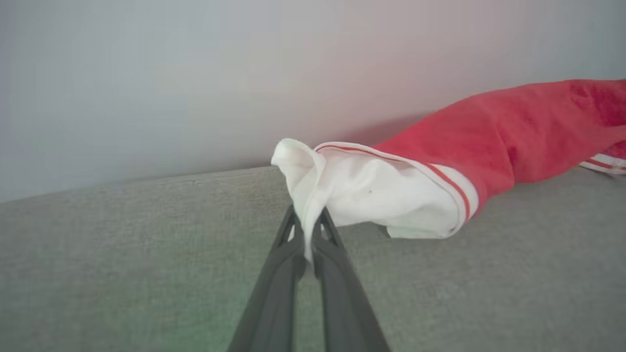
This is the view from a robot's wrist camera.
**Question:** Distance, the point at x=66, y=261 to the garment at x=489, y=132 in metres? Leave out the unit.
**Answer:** 0.260

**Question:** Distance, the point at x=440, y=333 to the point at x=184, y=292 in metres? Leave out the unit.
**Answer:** 0.132

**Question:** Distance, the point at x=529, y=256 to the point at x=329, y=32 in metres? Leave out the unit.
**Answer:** 0.211

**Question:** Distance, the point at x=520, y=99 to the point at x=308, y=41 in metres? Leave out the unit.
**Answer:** 0.164

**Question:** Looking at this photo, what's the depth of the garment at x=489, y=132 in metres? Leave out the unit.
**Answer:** 0.145

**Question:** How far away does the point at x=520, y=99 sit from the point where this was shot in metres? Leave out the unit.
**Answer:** 0.163

